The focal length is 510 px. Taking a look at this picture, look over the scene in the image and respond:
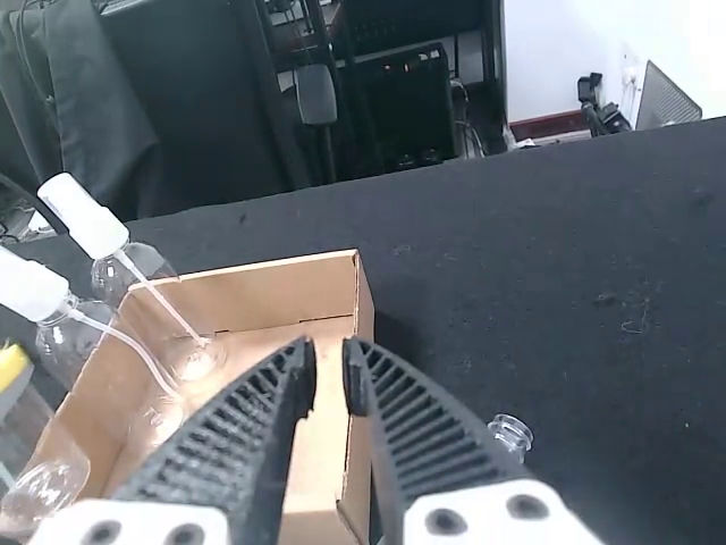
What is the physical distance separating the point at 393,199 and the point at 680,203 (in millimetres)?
185

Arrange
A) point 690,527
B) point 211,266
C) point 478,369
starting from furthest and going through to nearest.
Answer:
point 211,266 → point 478,369 → point 690,527

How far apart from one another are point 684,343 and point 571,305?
0.06 metres

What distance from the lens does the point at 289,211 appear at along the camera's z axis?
0.41 m

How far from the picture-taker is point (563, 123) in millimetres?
1381

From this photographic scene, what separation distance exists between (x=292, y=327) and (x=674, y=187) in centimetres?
25.6

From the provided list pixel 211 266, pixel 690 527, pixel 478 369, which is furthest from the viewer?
pixel 211 266

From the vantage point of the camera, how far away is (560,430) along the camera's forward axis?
0.24m

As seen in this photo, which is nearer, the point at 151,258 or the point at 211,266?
the point at 151,258

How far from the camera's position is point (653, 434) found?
22.5 cm

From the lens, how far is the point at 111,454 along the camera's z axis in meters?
0.28

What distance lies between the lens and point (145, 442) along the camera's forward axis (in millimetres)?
287

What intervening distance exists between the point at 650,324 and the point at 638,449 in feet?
0.23

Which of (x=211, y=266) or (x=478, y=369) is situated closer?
(x=478, y=369)

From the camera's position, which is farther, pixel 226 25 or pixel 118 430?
pixel 226 25

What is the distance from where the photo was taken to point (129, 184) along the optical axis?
1.754 ft

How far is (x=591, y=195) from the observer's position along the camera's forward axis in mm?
339

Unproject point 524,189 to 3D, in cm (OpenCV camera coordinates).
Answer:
(11.8, -5.6, 36.0)

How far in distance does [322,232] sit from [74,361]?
18.8 centimetres

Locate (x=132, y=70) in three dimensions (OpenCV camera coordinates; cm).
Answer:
(-22.0, -19.6, 51.2)

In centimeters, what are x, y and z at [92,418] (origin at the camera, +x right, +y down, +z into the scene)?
(-13.8, 7.8, 27.3)

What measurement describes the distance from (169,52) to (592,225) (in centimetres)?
41.8

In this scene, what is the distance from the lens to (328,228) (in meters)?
0.39
